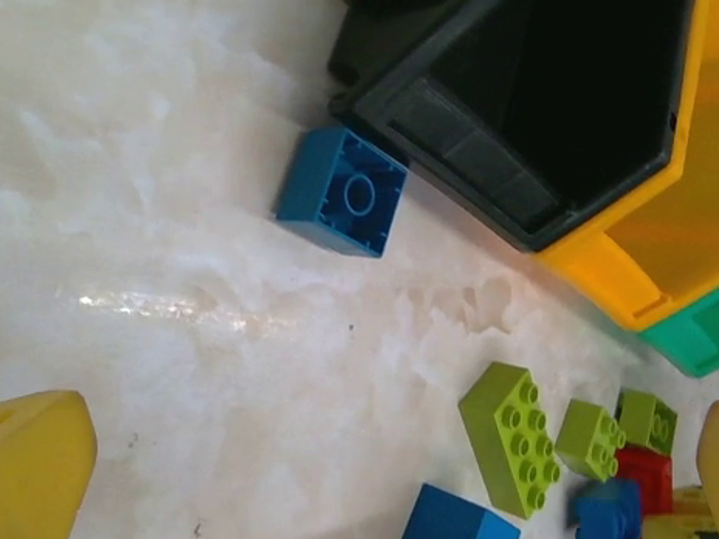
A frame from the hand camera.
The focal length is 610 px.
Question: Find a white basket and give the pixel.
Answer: not in the image

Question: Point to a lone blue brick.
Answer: (343, 189)

